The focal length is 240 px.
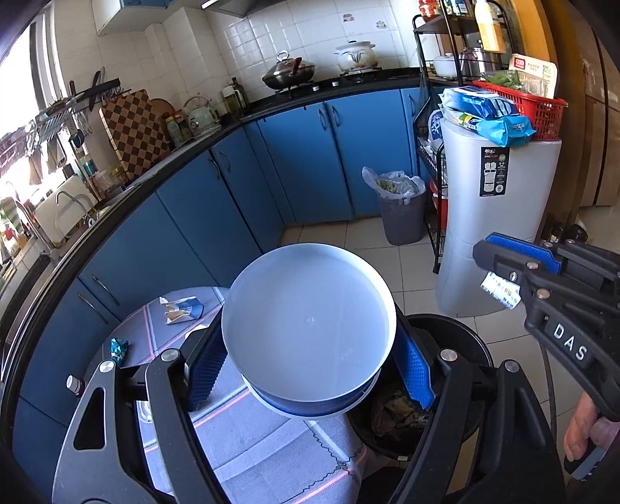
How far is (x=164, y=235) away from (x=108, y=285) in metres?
0.262

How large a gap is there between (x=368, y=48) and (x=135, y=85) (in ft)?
4.528

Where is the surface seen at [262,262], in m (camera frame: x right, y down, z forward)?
(-0.021, 0.006, 0.108)

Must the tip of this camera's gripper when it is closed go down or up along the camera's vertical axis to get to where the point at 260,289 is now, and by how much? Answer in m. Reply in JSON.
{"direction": "up", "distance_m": 0.018}

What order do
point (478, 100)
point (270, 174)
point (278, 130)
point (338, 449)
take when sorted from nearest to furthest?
point (338, 449), point (478, 100), point (278, 130), point (270, 174)

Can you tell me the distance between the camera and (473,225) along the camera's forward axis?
54.7cm

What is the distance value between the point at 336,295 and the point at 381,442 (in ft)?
1.551

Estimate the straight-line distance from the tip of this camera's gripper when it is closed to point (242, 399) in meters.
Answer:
0.204

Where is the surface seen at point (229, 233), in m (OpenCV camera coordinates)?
(-0.351, -0.071, 1.016)

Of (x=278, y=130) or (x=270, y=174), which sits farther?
(x=270, y=174)

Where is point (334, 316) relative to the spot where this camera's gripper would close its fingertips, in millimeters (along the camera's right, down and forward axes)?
(10, -8, -38)

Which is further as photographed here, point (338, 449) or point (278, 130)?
point (278, 130)

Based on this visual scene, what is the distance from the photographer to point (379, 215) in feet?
4.582

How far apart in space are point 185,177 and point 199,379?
0.875 metres

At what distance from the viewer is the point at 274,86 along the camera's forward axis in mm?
1167

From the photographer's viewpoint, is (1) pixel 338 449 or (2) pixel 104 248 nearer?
(1) pixel 338 449

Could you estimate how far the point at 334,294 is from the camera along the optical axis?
0.099 metres

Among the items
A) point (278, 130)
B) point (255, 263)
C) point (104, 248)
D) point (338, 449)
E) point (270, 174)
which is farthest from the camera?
point (270, 174)

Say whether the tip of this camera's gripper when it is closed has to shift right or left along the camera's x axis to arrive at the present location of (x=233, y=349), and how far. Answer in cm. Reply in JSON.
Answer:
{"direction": "left", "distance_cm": 2.8}

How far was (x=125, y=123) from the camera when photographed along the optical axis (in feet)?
2.542

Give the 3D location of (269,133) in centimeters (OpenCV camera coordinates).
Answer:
(-20.8, -61.6, 115.4)

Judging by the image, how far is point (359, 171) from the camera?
1216 mm

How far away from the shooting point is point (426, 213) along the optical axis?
3.653ft

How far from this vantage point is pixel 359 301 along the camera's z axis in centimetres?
9.6

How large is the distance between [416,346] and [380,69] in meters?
1.481

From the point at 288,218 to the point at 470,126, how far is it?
1.234 metres

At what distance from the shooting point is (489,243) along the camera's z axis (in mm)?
118
